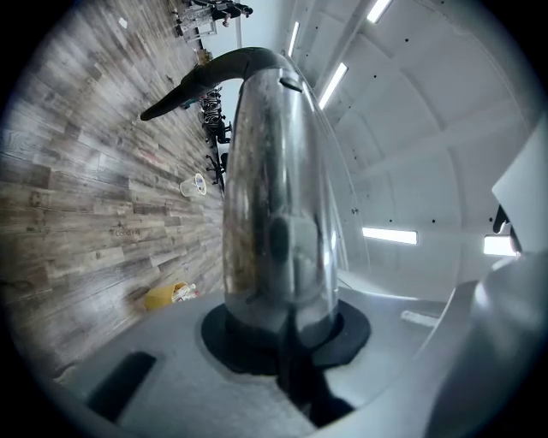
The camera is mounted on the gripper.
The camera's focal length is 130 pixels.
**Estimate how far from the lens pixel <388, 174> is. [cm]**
231.5 centimeters

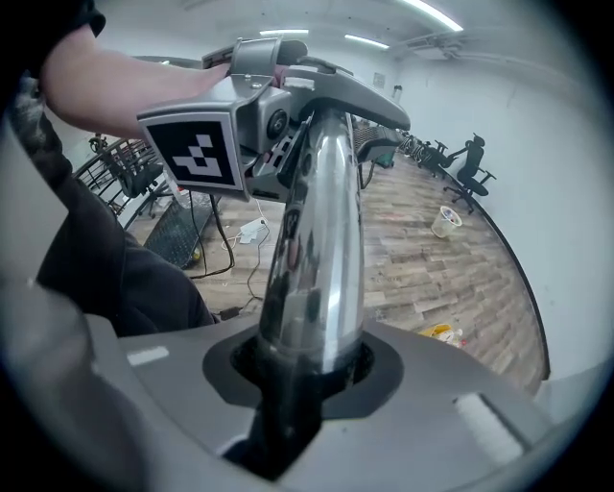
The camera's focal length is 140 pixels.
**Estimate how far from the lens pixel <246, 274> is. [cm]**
93.0 centimeters

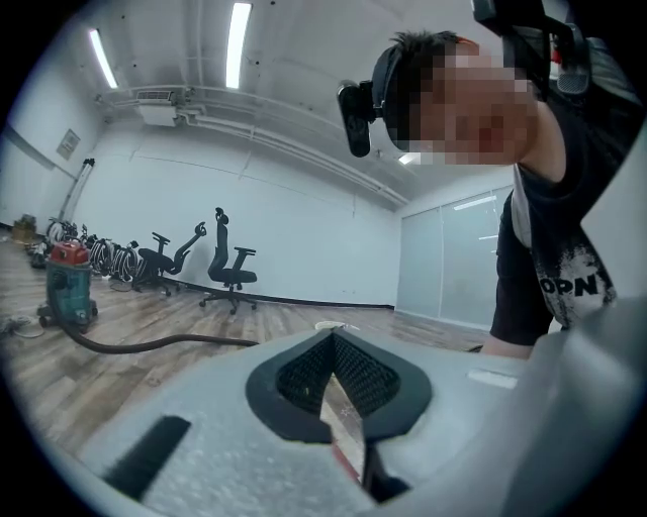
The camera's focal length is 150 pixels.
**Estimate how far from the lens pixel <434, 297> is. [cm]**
261.9 centimeters

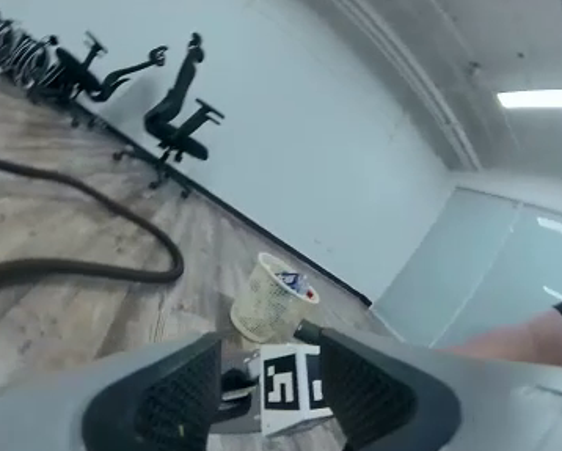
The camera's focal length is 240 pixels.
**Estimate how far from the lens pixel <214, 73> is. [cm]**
220.8 centimeters

